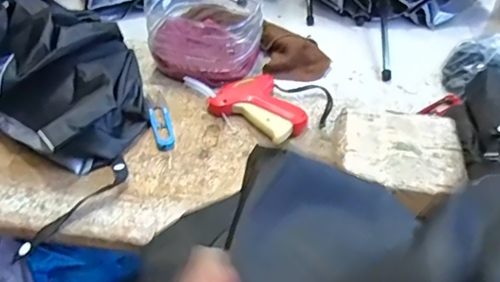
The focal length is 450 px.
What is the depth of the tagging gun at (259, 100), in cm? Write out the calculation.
Opposite edges: (221, 88), (307, 126)
Real size across the view ~ 12.5 cm
Size in pixels = sqrt((307 - 221)**2 + (126 - 88)**2) = 94 px
Depth = focal length * real size / size in pixels = 450 * 12.5 / 94 = 59.8 cm
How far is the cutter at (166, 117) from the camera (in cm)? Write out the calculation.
Opposite edges: (157, 92), (171, 149)
Real size across the view ~ 7.7 cm
Size in pixels = sqrt((171 - 157)**2 + (149 - 92)**2) = 59 px
Depth = focal length * real size / size in pixels = 450 * 7.7 / 59 = 58.7 cm
